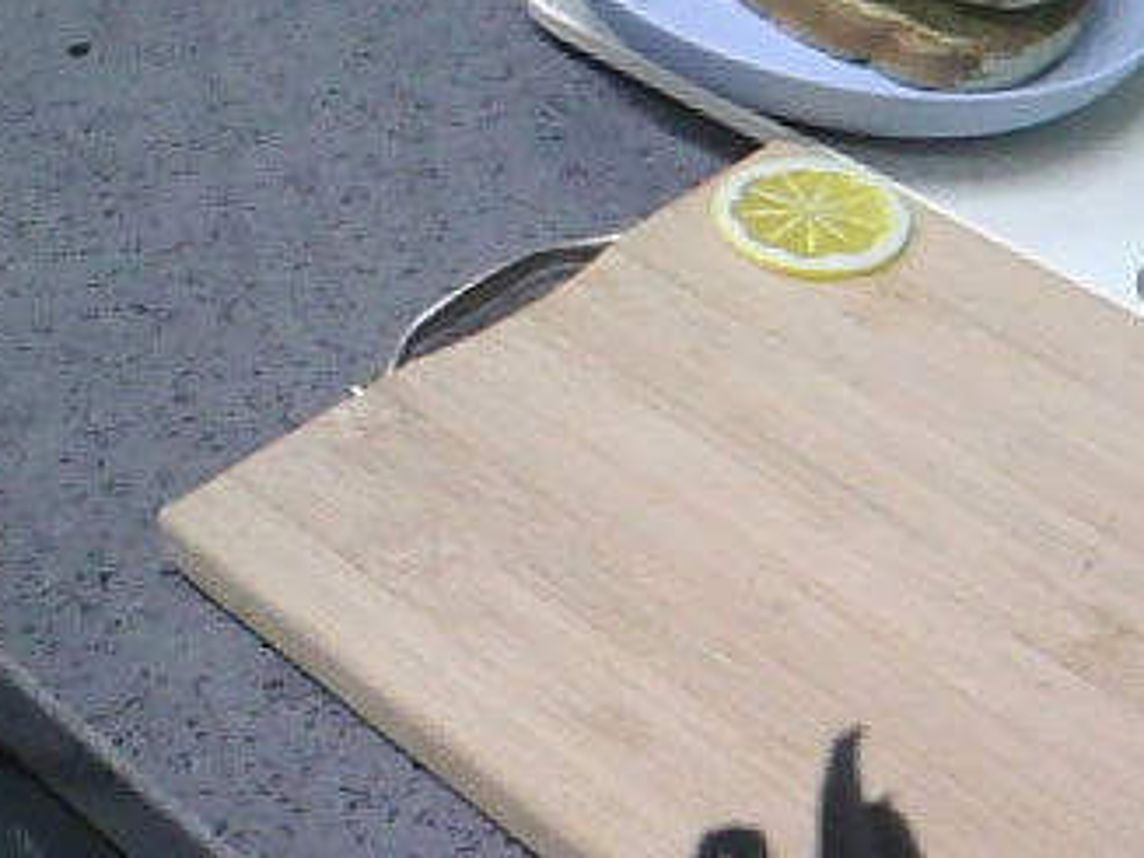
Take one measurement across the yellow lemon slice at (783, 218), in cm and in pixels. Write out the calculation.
Real size ≈ 5.8 cm
Edge pixels: (715, 218), (911, 218)
Apparent size = 911 − 715 = 196 px
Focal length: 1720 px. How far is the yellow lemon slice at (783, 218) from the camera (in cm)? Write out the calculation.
Depth = focal length × real size ÷ apparent size = 1720 × 5.8 ÷ 196 = 50.9 cm
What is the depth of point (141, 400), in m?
0.446
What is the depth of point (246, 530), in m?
0.399
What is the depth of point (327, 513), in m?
0.405
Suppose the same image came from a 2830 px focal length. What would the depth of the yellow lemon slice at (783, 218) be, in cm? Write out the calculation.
Depth = focal length × real size ÷ apparent size = 2830 × 5.8 ÷ 196 = 83.7 cm
